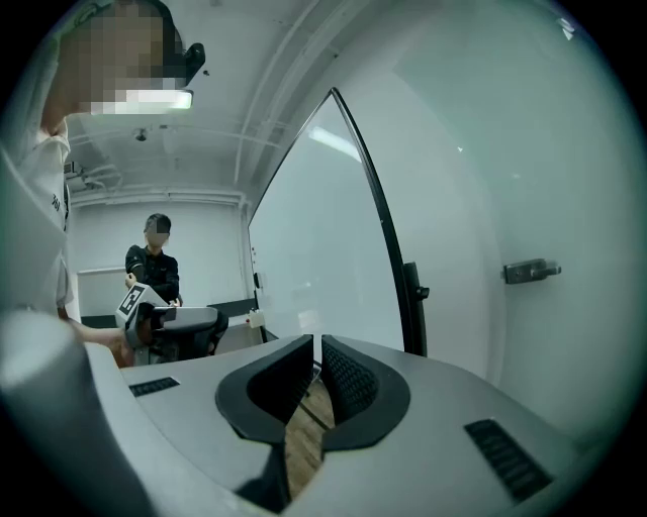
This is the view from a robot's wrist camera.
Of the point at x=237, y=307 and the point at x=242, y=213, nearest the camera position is the point at x=237, y=307.
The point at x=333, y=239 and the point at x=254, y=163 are 2.807 metres apart.
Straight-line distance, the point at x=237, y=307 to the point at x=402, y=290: 2.551 metres.
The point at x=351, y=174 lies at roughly 0.332 metres from the camera.
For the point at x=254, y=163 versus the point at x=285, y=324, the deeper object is the point at x=254, y=163.
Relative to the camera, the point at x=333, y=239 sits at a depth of 0.407 metres.
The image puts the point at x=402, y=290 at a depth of 0.258 metres.
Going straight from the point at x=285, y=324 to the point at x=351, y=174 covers 0.716 metres.
